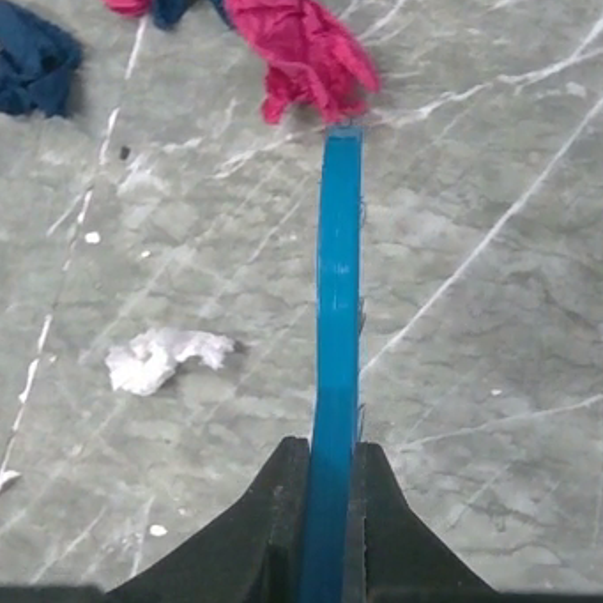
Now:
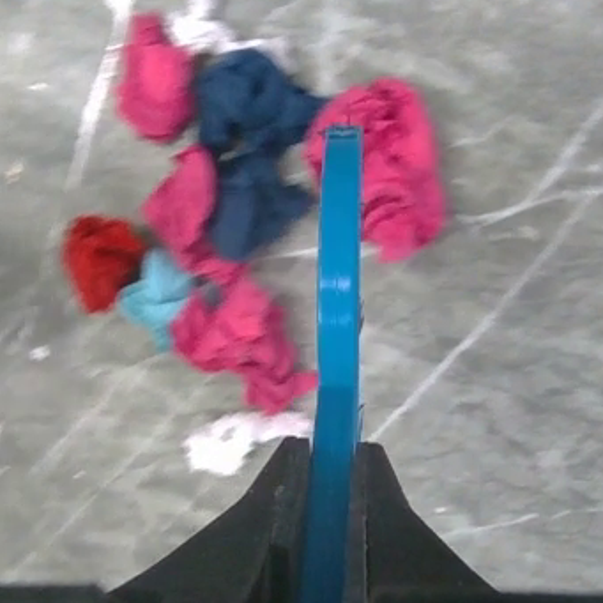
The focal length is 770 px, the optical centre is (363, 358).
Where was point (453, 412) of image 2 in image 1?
[505, 282]
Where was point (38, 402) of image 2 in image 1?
[89, 287]
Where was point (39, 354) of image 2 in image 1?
[93, 239]
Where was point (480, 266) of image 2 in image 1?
[526, 125]
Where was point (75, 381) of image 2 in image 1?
[125, 264]
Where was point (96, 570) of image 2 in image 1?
[139, 464]
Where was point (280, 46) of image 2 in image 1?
out of view
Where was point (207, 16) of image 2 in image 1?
out of view
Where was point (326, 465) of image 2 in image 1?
on the gripper
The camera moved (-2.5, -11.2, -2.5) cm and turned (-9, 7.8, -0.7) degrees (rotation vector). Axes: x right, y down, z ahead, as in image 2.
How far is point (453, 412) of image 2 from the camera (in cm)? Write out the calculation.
Same point in image 1: (505, 282)
Lens distortion: small
Corrected for the turn = (505, 282) rotated by (9, -7.8, 0.7) degrees = (403, 160)
Shift in y = 160 - 412 = -252 px
Pixels from centre = 160 - 358 = -198 px
Depth = (focal length · move down - pixels from centre · move ahead) / shift = (770 · (-11.2) - (-198) · (-2.5)) / (-252) = (-8624 - 495) / (-252) = -9119 / (-252) = 36.2 cm
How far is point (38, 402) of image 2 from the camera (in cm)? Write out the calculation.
Same point in image 1: (89, 287)
Lens distortion: small
Corrected for the turn = (89, 287) rotated by (9, -7.8, 0.7) degrees = (-45, 149)
Shift in y = 149 - 402 = -253 px
Pixels from centre = 149 - 358 = -209 px
Depth = (focal length · move down - pixels from centre · move ahead) / shift = (770 · (-11.2) - (-209) · (-2.5)) / (-253) = (-8624 - 522.5) / (-253) = -9146.5 / (-253) = 36.2 cm
